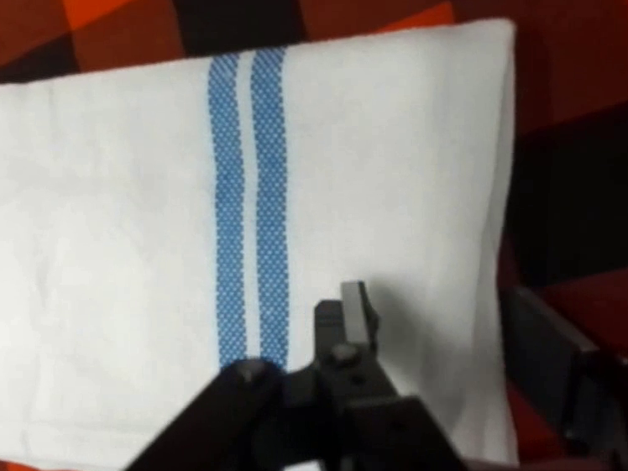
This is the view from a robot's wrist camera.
How far is point <588, 327> from me, looking through this camera in inches? Answer in a sentence.
Answer:
In this image, the depth of point <588, 327> is roughly 6.5 inches.
how far is it the towel near <117, 228> to point <588, 327>
(Unit: inches) Answer in a sentence.
Answer:
In the real scene, the towel near <117, 228> and point <588, 327> are separated by 5.9 inches, point to point.
Give the depth of the towel near <117, 228> relative to the camera. (Unit: inches) Answer in a sentence.
Answer:
Measured from the camera, the towel near <117, 228> is 8.3 inches away.
Checking: how far is point <258, 442> from my camera right now in inches? Answer in a sentence.
Answer:
Seen from the camera, point <258, 442> lies at a depth of 4.3 inches.
Measure how much further back point <211, 154> is relative to point <512, 108>. (Unit: inches) Answer in a sentence.
Answer:
Taking point <512, 108> as the reference, point <211, 154> is farther away by 1.3 inches.
